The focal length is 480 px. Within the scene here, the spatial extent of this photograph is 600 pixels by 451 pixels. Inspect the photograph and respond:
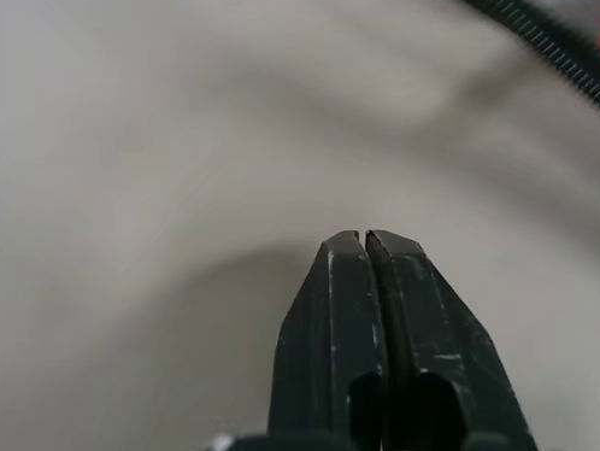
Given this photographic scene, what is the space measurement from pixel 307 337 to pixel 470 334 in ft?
0.073

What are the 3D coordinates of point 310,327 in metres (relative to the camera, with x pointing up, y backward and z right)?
(-0.014, -0.067, 0.001)

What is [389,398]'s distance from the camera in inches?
2.44

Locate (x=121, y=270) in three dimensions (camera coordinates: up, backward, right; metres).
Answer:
(-0.010, -0.104, -0.038)

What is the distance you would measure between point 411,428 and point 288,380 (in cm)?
1.7

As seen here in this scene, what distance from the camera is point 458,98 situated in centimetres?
12.9

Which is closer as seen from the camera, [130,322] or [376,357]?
[376,357]

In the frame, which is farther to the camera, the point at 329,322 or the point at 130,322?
the point at 130,322

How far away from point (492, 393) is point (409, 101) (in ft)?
0.291

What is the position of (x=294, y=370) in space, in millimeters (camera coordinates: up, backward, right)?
(-19, -63, -1)

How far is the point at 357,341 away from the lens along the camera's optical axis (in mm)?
63

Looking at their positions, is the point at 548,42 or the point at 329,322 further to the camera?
the point at 548,42

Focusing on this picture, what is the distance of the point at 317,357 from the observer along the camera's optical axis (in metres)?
0.062

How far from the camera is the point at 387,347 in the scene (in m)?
0.065

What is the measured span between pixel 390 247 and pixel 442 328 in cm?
1.9

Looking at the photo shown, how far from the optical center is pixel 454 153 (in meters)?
0.124

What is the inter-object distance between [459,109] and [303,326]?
8.7 cm

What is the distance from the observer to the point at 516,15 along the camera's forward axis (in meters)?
0.094

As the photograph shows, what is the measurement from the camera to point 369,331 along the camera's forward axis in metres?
0.064

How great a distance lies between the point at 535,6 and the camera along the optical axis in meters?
0.094
